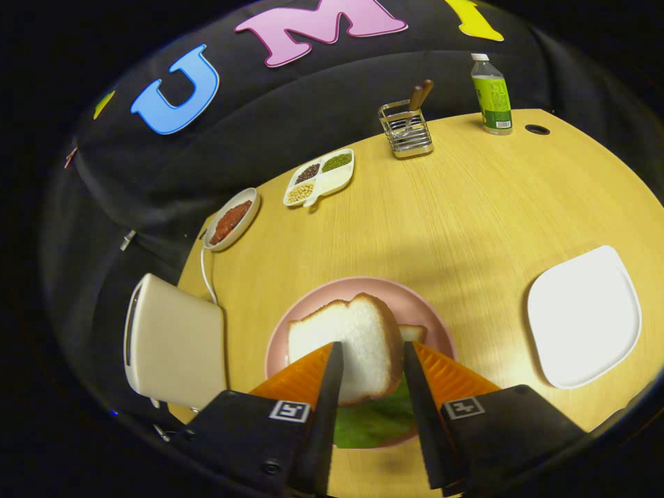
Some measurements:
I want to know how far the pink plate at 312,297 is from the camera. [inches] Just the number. 9.7
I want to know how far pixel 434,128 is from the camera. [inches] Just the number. 16.2
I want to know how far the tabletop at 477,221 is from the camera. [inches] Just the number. 8.8
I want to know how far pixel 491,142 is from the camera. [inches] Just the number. 11.6
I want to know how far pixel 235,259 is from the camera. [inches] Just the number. 18.3
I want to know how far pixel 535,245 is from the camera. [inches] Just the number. 6.5
